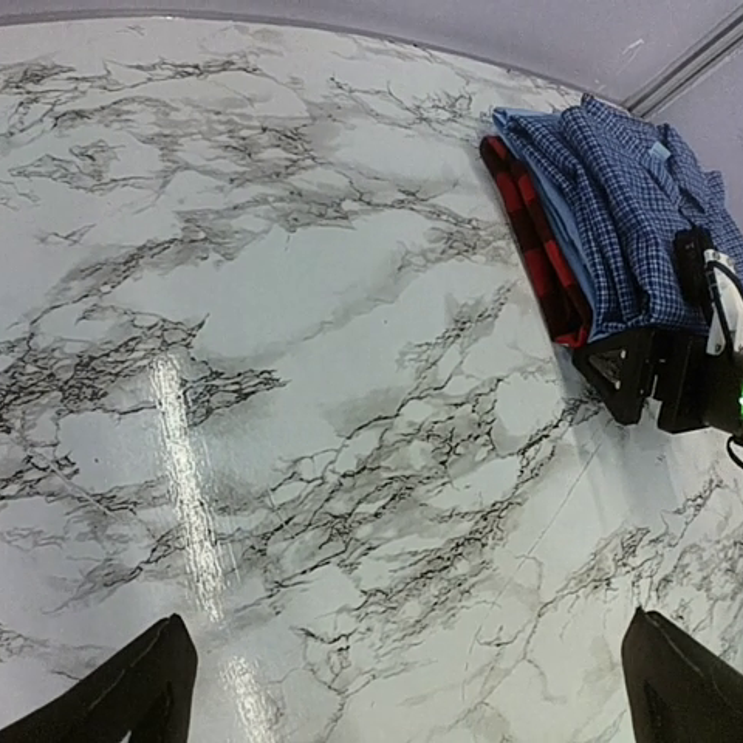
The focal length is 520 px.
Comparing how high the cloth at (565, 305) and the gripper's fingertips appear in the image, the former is higher.
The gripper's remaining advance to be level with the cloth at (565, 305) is 317 millimeters.
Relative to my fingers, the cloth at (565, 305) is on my right.
